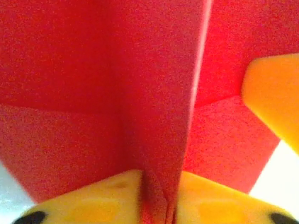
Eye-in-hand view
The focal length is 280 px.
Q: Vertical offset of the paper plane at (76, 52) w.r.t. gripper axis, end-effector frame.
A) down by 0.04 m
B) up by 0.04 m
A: B) up by 0.04 m
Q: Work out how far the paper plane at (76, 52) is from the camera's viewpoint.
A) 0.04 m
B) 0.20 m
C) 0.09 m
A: C) 0.09 m
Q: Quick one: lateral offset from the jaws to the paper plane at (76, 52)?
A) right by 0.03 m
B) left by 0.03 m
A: B) left by 0.03 m
